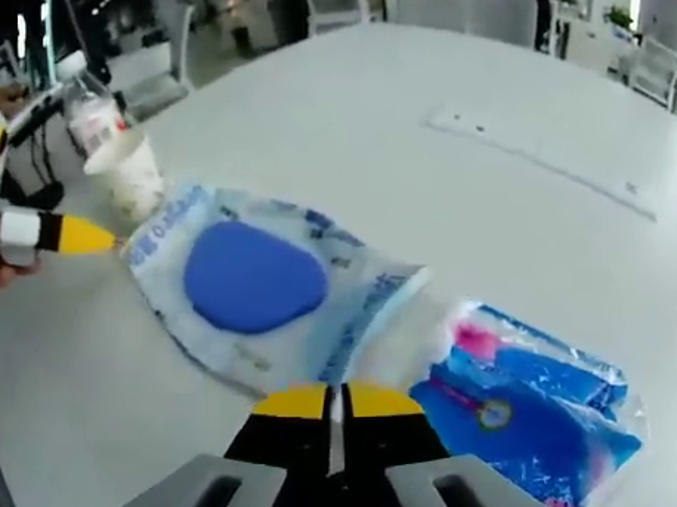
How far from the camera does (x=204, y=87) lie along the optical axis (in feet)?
1.671

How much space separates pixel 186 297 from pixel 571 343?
25.6cm

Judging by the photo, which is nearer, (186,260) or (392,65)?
(186,260)

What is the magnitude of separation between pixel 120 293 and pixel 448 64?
59.2 centimetres

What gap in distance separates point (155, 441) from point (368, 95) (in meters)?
0.436

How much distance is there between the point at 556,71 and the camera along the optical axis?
0.471 metres

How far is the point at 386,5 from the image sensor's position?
2.457 meters

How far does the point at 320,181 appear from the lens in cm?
27.2

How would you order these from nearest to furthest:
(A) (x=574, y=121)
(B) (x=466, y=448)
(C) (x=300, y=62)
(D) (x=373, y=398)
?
1. (D) (x=373, y=398)
2. (B) (x=466, y=448)
3. (A) (x=574, y=121)
4. (C) (x=300, y=62)

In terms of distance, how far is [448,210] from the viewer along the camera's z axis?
0.766 feet

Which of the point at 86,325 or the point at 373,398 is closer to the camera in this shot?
the point at 373,398

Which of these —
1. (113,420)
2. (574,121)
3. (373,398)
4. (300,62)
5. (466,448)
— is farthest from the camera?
(300,62)

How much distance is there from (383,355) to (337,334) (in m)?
0.029

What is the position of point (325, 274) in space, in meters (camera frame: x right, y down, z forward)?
(-0.008, 0.013, 0.196)

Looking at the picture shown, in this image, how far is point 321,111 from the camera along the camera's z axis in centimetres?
36.3

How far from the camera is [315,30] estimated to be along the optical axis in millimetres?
2053

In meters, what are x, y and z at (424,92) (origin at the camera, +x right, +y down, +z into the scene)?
(0.122, -0.222, 0.383)

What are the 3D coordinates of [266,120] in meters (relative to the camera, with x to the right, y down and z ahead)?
(-0.090, -0.169, 0.366)

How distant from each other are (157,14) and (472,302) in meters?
5.150

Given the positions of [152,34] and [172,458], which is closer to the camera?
[172,458]

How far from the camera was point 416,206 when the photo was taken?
240mm

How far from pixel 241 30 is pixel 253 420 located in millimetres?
4760

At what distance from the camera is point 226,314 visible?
0.181 metres
